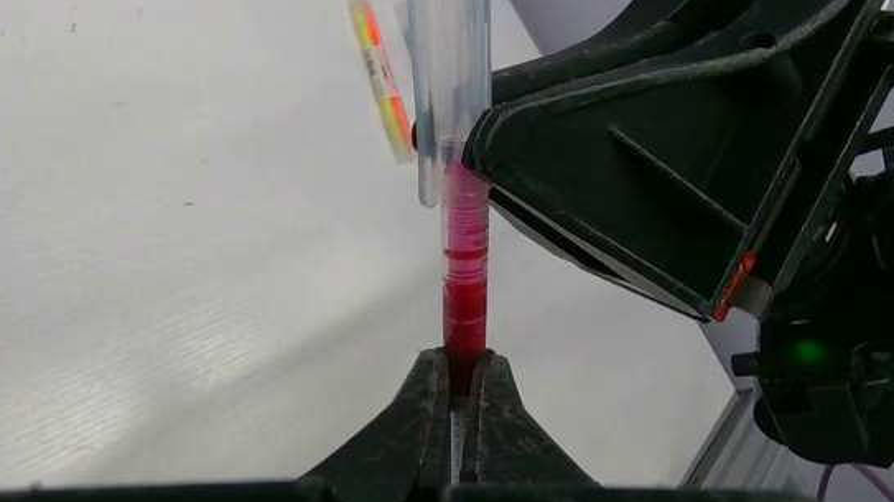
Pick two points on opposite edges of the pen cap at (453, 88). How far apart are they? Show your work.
True span ≈ 1.4 cm
Endpoints: (415, 90), (489, 88)
Span in pixels = √((489 - 415)² + (90 - 88)²) = 74 px
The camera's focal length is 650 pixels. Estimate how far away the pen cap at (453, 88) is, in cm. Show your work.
Distance = focal length × true span / span in pixels = 650 × 1.4 / 74 = 12.3 cm
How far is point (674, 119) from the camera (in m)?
0.15
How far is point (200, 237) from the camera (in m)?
0.37
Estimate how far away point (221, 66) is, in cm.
42.2
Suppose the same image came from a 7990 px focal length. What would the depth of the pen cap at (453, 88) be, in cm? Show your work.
Distance = focal length × true span / span in pixels = 7990 × 1.4 / 74 = 151.2 cm
